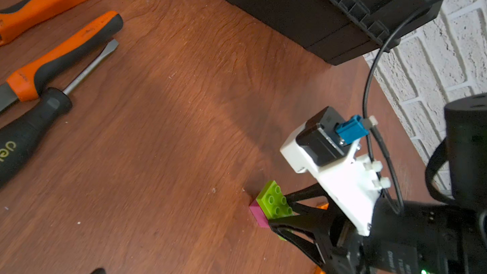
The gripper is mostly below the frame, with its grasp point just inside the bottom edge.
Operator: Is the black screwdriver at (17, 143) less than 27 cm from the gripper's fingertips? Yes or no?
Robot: yes
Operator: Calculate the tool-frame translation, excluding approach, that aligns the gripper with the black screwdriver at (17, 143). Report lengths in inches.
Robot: To center the black screwdriver at (17, 143) on the tool axis, the gripper moves 5.4 in left and 0.8 in up.
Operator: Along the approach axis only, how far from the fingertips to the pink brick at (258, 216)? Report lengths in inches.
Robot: For the fingertips to be even with the pink brick at (258, 216), the arm must advance 6.0 in.
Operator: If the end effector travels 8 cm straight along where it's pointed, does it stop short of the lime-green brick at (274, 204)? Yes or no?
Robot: yes
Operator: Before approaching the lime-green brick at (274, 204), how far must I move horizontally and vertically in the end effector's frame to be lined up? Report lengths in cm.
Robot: The in-plane displacement from the gripper axis to the lime-green brick at (274, 204) amounts to 6.7 cm right and 10.0 cm down.
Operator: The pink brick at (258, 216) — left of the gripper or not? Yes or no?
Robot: no
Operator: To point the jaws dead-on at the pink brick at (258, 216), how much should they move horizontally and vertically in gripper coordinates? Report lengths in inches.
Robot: The alignment correction needed for the pink brick at (258, 216) in the end effector's frame is 1.9 in right and 4.5 in down.
